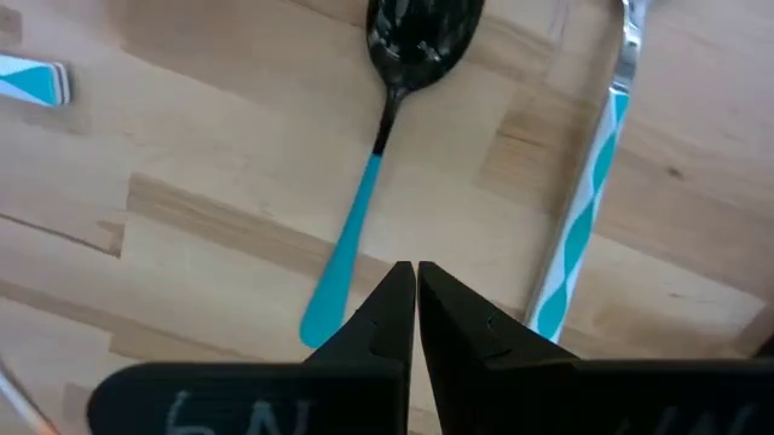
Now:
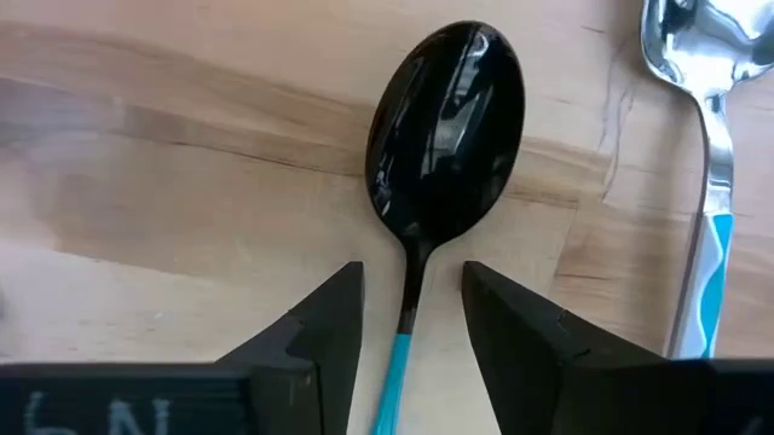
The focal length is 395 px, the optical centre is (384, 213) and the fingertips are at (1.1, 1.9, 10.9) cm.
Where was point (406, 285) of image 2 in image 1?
[383, 118]
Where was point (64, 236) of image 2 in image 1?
[129, 39]
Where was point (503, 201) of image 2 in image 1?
[467, 65]
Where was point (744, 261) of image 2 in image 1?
[635, 143]
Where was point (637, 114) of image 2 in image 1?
[580, 11]
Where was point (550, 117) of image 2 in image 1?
[516, 2]
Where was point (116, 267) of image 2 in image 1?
[168, 73]
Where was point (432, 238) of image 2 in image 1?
[408, 84]
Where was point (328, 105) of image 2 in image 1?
out of view
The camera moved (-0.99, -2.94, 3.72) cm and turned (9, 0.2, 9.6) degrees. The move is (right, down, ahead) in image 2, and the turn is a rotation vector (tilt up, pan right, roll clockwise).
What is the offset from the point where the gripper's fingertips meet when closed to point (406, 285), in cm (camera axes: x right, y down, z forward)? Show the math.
In image 1: (383, 118)
Lens distortion: small
With the camera's turn undone = (383, 118) rotated by (-9, -0.2, -9.6) degrees = (371, 183)
Parallax in y = 183 − 285 = -102 px
Pixels from centre = 183 − 213 = -30 px
Depth = (focal length × move down − pixels from centre × move ahead) / parallax = (395 × (-2.94) − (-30) × 3.72) / (-102) = (-1161.3 − (-111.6)) / (-102) = -1049.7 / (-102) = 10.3 cm
Right of the camera = (x − centre x) × depth / focal length = (406 − 384) × 10.3 / 395 = 0.6 cm
Down from the camera = (y − centre y) × depth / focal length = (285 − 213) × 10.3 / 395 = 1.9 cm
Offset = (right, down, depth) − fingertips = (0.6, 1.9, 10.3) − (1.1, 1.9, 10.9) = (-0.5, 0.0, -0.6) cm
Is that point where the fingertips would close? yes
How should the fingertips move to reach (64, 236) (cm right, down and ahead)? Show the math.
In image 1: (129, 39)
Lens distortion: small
With the camera's turn undone = (129, 39) rotated by (-9, -0.2, -9.6) degrees = (119, 150)
Parallax in y = 150 − 236 = -86 px
Pixels from centre = 150 − 213 = -63 px
Depth = (focal length × move down − pixels from centre × move ahead) / parallax = (395 × (-2.94) − (-63) × 3.72) / (-86) = (-1161.3 − (-234.36)) / (-86) = -926.94 / (-86) = 10.8 cm
Right of the camera ≈ -8.9 cm
Down from the camera ≈ 0.6 cm
Offset = (right, down, depth) − fingertips = (-8.9, 0.6, 10.8) − (1.1, 1.9, 10.9) = (-10.0, -1.3, -0.1) cm
Is that point where the fingertips would close? no
